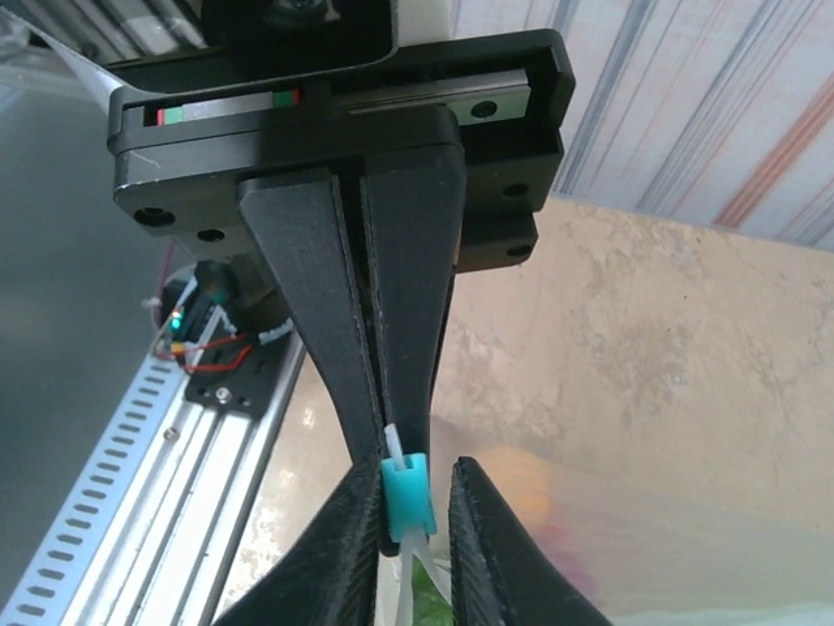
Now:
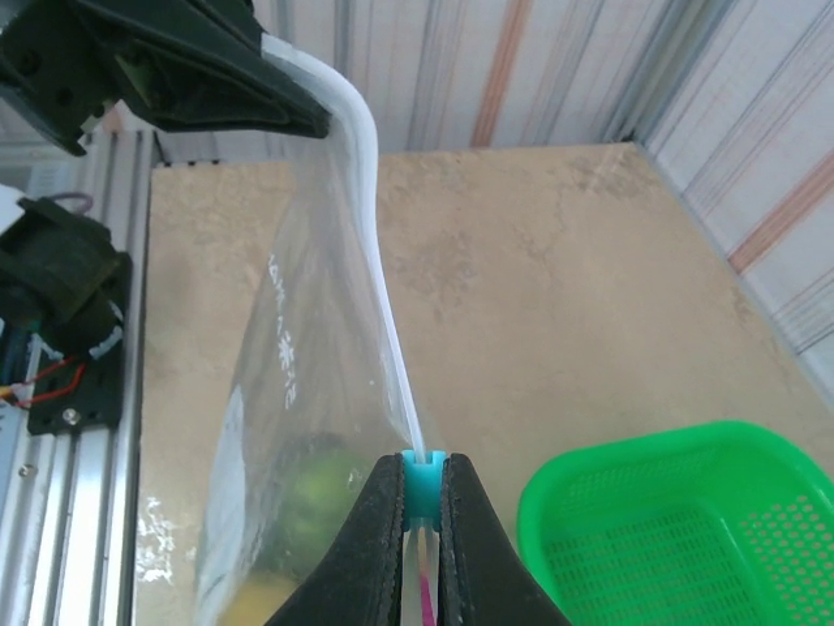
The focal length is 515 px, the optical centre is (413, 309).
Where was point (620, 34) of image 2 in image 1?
out of view
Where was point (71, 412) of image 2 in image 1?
[224, 391]
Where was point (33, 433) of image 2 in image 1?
[187, 398]
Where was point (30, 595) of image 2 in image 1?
[134, 562]
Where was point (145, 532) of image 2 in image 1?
[249, 546]
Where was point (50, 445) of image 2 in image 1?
[197, 416]
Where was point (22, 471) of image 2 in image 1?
[167, 433]
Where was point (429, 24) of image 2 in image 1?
[720, 77]
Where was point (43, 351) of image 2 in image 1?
[221, 321]
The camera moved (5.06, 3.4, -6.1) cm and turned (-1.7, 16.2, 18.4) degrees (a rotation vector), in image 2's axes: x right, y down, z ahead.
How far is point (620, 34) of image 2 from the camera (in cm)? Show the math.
In image 1: out of view, so can't triangulate
Depth by eye ≈ 72.1 cm
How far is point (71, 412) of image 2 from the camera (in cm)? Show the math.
In image 1: (224, 391)
Lens distortion: small
With the camera's turn undone = (224, 391) rotated by (1.7, -16.2, -18.4) degrees = (80, 476)
Disparity in y = 476 - 412 = 64 px
Pixels from centre = 476 - 309 = 167 px
Depth = (focal length * move down - pixels from centre * move ahead) / disparity = (515 * 3.4 - 167 * (-6.1)) / 64 = (1751 - (-1018.7)) / 64 = 2769.7 / 64 = 43.3 cm
